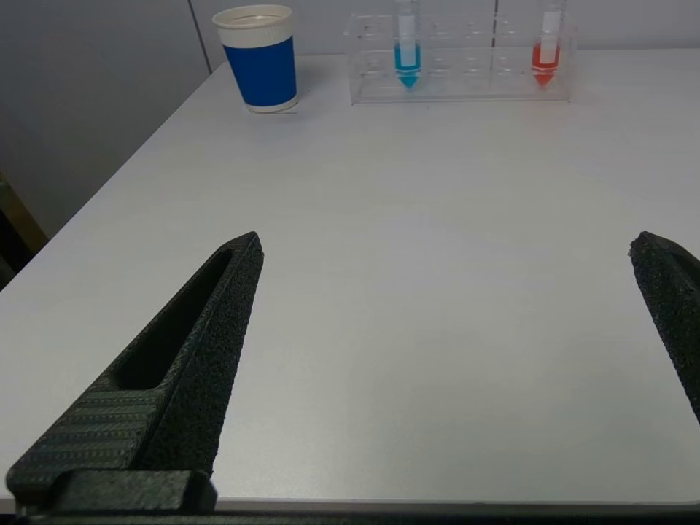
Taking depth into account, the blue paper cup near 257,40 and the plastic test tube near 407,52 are 150 millimetres apart.
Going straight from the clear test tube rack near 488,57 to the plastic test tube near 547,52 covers 74 millimetres.
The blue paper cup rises 91 millimetres from the table.
